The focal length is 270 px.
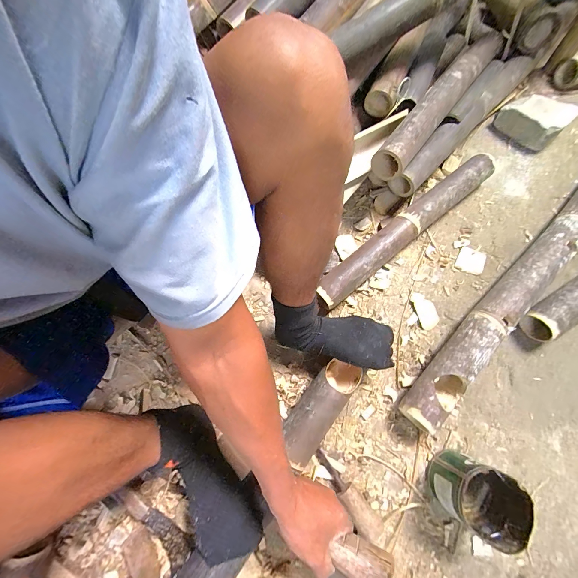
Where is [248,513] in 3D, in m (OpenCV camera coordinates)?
(-0.059, 0.327, 0.401)

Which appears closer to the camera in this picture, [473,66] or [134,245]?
[134,245]

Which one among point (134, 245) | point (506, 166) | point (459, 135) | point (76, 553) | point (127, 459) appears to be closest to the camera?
point (134, 245)

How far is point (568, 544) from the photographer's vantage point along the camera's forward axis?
46.4cm

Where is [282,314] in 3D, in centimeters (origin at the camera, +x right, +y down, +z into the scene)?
(-1.2, 4.5, 48.2)

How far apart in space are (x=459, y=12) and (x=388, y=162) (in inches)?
17.96

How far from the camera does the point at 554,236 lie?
57.0 centimetres

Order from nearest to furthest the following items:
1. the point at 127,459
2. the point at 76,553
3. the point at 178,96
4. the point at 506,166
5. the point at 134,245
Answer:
the point at 178,96 < the point at 134,245 < the point at 127,459 < the point at 76,553 < the point at 506,166

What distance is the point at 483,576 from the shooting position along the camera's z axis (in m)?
0.454

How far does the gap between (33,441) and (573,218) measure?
36.25 inches

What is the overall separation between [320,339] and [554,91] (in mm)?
972

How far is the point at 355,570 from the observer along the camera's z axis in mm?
345

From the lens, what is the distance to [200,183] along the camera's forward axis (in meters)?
0.157

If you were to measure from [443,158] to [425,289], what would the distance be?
0.990 ft

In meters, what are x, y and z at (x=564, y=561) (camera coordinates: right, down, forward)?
(0.458, 0.453, 0.457)

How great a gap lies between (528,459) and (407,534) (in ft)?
0.855

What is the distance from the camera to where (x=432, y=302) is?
60.4 centimetres

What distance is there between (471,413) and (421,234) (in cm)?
38.9

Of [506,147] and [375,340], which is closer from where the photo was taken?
[375,340]

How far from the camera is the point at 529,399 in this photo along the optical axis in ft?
1.761

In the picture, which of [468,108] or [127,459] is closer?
[127,459]

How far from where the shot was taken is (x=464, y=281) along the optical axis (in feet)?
2.024

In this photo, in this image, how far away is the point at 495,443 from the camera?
20.25 inches
